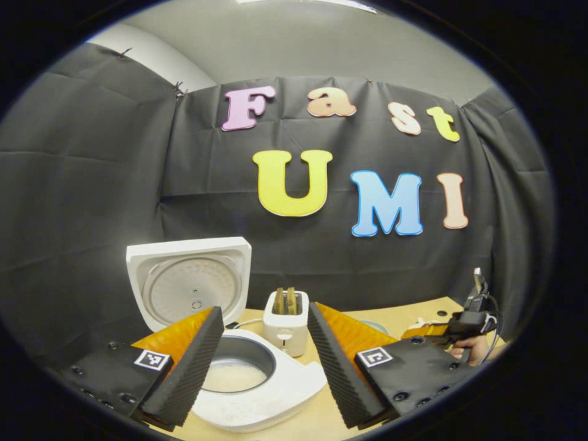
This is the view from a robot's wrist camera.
Compare the point at (291, 312) with the point at (337, 157): which one is closer to the camera? Of the point at (337, 157) and the point at (291, 312), the one nearer the lens is the point at (291, 312).
Any idea how far the point at (337, 157) is from the point at (291, 312)? A rough figure will do. The distance separating the point at (337, 157) and the point at (291, 312) is roughly 75 cm.
checking depth order, the point at (251, 116) or the point at (360, 346) nearer the camera? Depth-wise, of the point at (251, 116) and the point at (360, 346), the nearer is the point at (360, 346).
How far off is the point at (345, 141) from whoever took this picture? A rough figure will do. In this image, the depth of the point at (345, 141) is roughly 84 cm.
What's the 3D distance the point at (360, 346) to the point at (197, 215)? A rough figure will do. The estimated distance from the point at (197, 215) to the point at (360, 346) is 94 cm.
